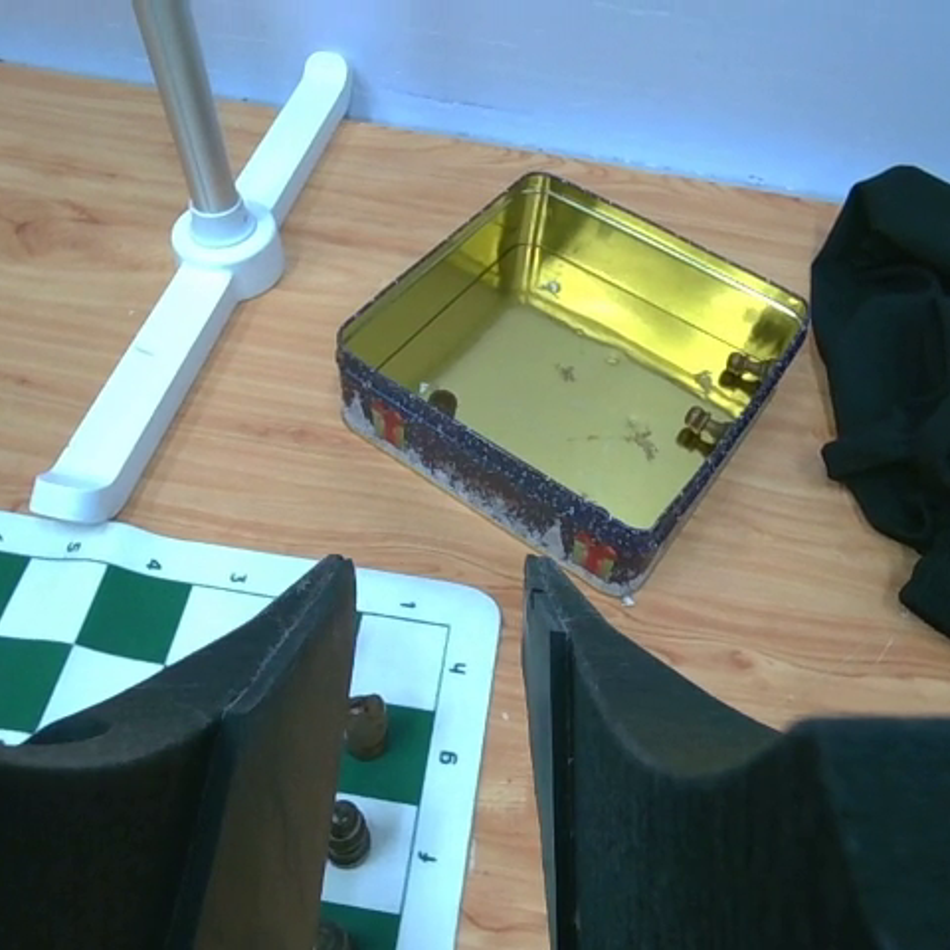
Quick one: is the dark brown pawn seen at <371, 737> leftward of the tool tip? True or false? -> true
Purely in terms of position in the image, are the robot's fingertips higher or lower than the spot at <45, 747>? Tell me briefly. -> The robot's fingertips are higher in the image.
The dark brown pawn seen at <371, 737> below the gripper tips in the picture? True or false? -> True.
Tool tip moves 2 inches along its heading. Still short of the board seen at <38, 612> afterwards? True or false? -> true
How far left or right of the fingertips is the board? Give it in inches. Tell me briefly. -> It comes to 6.9 inches to the left.
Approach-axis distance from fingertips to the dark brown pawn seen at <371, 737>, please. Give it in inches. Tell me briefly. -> Around 1.8 inches forward.
